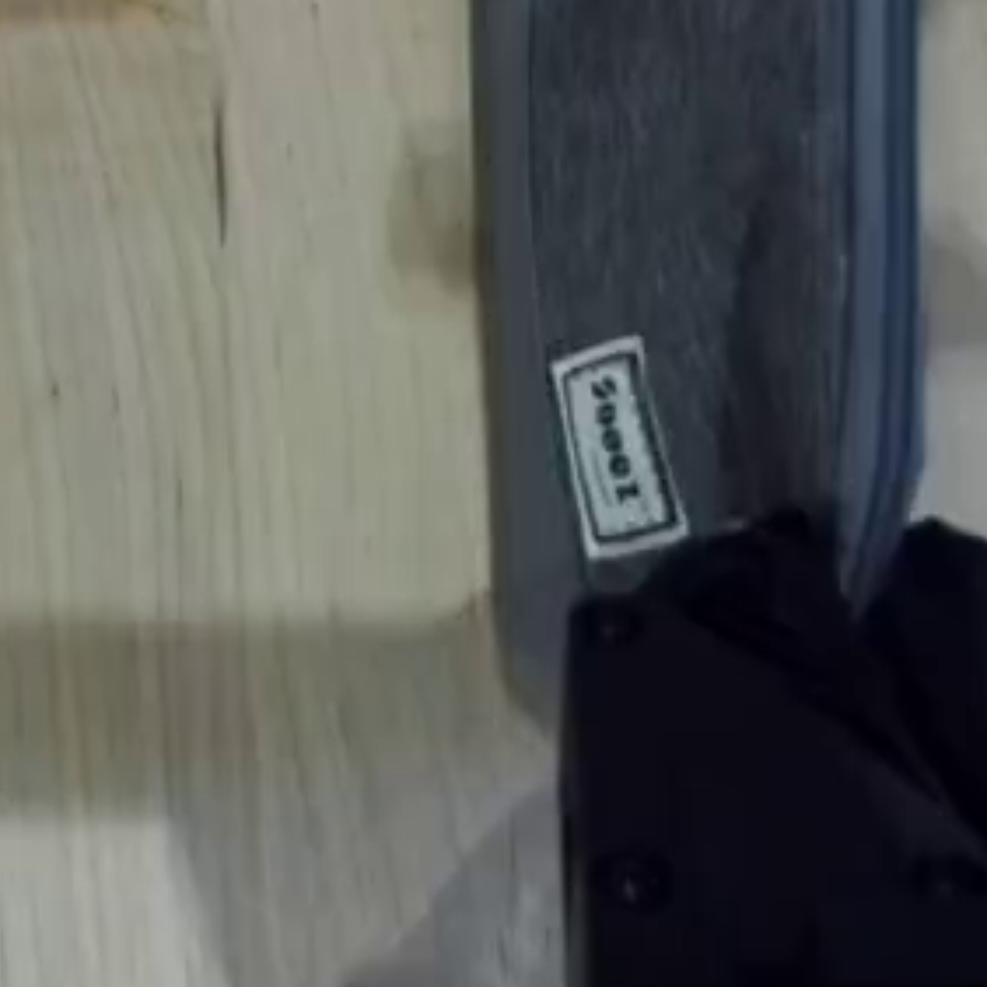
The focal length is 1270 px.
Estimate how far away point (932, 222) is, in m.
0.309
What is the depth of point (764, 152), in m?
0.214
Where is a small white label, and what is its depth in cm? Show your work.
Pixel: (617, 446)
Opposite edges: (588, 349), (638, 549)
Size in pixels = sqrt((638 - 588)**2 + (549 - 349)**2) = 206 px
True size ~ 3.8 cm
Distance = focal length * true size / size in pixels = 1270 * 3.8 / 206 = 23.4 cm
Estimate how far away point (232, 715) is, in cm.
24.0
